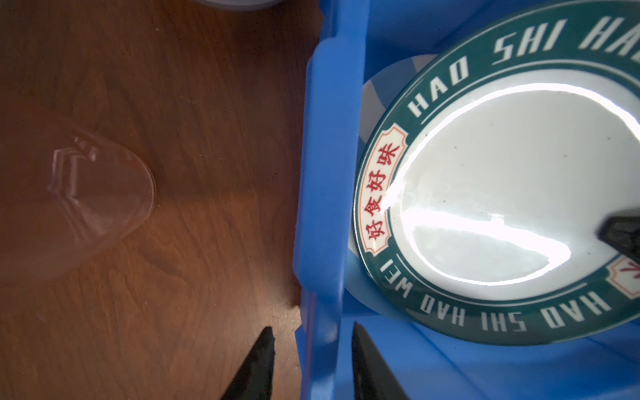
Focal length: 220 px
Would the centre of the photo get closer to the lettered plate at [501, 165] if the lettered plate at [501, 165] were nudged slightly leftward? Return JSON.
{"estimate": "yes"}
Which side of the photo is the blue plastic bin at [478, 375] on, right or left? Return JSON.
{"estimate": "right"}
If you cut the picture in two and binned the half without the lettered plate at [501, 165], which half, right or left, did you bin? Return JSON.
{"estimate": "left"}
